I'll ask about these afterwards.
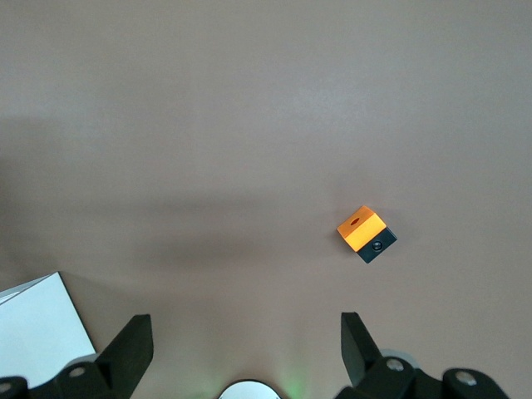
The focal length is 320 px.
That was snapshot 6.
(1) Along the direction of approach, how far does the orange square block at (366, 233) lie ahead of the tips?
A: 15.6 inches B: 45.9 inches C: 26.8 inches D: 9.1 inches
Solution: A
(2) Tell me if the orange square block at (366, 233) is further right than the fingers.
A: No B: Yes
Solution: B
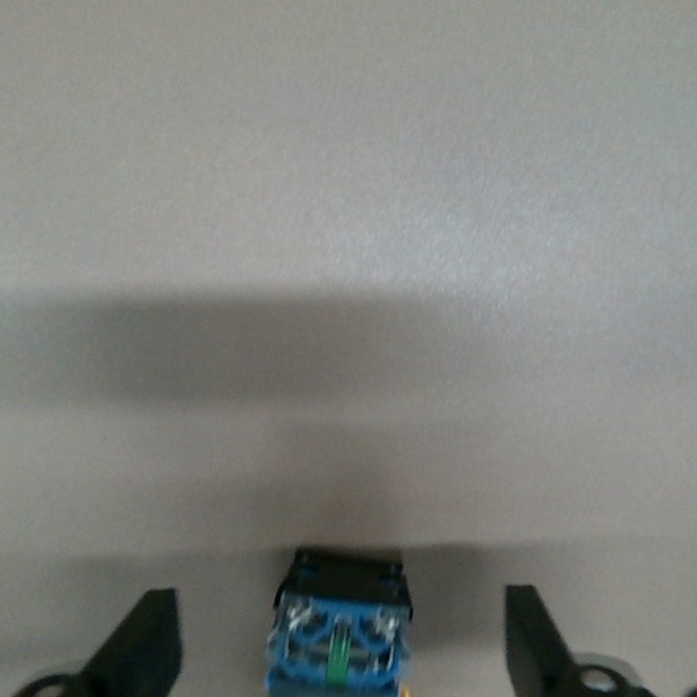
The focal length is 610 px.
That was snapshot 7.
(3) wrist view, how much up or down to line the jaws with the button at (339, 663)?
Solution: down by 0.2 inches
